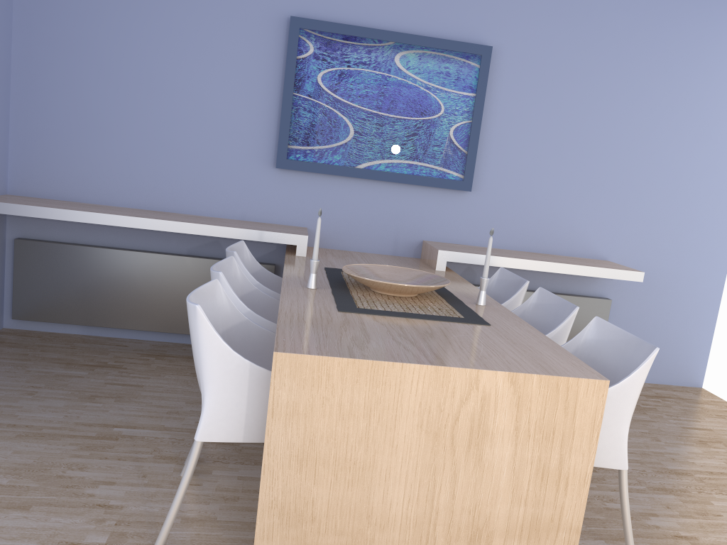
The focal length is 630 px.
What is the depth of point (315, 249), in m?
2.68
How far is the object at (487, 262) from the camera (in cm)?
279.7
